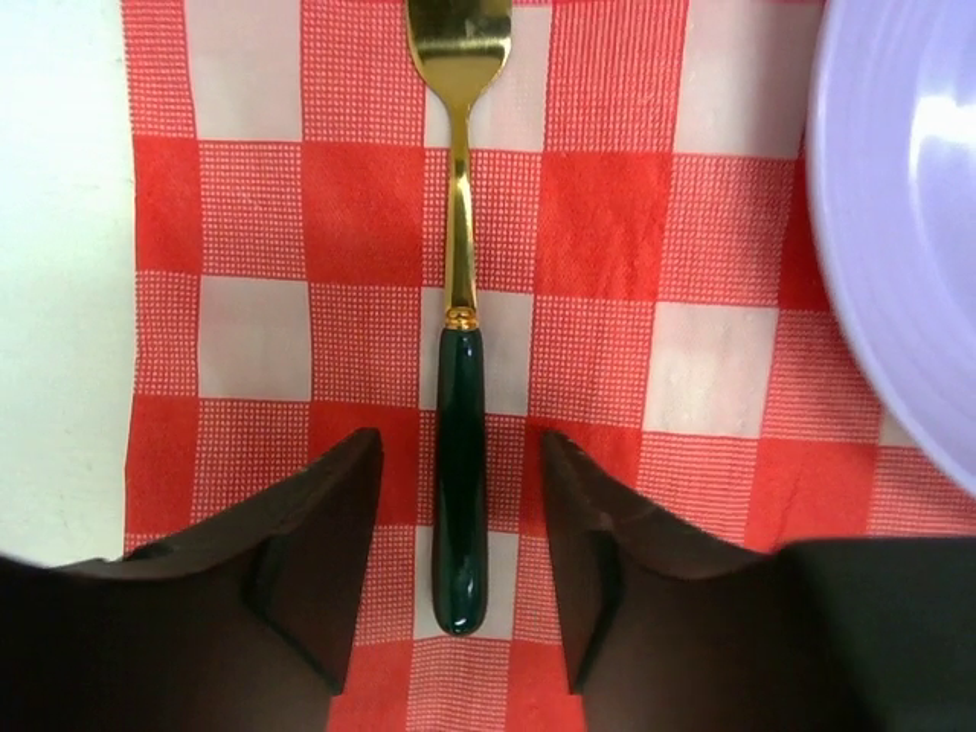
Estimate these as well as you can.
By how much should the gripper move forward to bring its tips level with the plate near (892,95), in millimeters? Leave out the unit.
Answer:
42
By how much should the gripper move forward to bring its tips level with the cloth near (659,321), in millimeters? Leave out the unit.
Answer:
19
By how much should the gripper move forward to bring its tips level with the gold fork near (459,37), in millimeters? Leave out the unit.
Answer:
61
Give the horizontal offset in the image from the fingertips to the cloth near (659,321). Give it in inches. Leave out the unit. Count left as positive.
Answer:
-1.8
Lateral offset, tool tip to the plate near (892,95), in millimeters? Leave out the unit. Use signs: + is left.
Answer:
-90
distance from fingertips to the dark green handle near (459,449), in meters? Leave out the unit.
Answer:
0.004
